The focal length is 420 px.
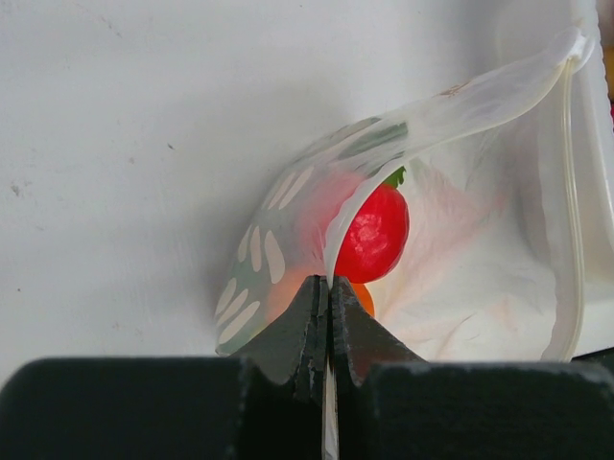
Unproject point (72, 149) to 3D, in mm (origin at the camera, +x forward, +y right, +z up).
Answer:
(382, -207, 71)

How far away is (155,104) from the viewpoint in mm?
388

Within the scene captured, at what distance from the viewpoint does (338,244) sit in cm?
13.6

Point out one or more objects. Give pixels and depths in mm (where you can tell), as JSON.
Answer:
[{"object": "red fruit", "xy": [374, 230]}, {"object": "zipper strip", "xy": [568, 191], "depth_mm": 289}]

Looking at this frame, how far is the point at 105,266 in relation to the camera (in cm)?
37.8

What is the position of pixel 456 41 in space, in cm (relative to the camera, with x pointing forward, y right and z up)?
(41.3, 15.1, 19.1)

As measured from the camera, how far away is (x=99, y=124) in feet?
1.260

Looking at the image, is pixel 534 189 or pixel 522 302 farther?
pixel 522 302

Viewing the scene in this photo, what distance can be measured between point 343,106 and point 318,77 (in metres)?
0.037

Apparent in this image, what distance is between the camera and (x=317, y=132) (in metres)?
0.398

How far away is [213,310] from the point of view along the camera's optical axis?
382mm

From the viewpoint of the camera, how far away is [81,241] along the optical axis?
1.241 feet

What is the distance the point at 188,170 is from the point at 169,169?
0.66 inches

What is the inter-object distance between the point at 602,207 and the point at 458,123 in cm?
16.6

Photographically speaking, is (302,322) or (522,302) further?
(522,302)

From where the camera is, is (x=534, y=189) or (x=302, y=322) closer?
(x=302, y=322)

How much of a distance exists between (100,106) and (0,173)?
0.334 ft

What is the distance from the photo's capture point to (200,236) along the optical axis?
15.17 inches
